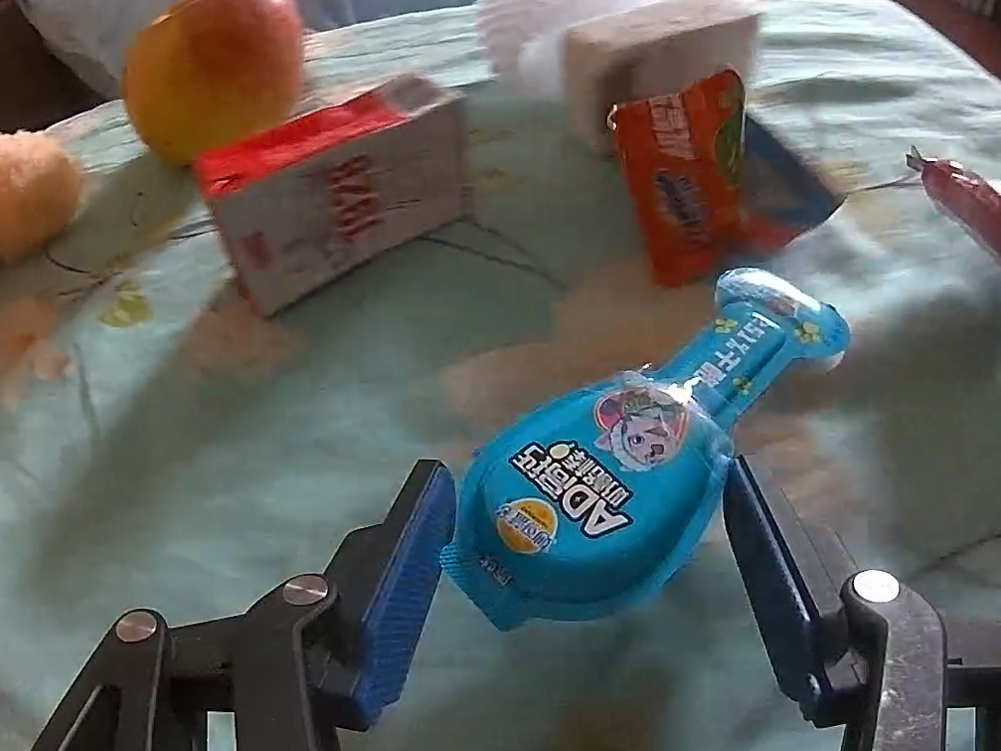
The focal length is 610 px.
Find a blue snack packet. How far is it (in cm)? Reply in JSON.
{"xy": [632, 479], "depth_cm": 10.8}
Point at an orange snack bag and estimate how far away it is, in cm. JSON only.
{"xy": [692, 171], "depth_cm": 17.6}
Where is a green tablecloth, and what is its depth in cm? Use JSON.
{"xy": [185, 479], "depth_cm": 13.8}
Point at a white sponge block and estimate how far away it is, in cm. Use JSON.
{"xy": [662, 62], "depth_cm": 20.6}
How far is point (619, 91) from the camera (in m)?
0.206
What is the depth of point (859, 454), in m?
0.144
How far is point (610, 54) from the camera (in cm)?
19.6
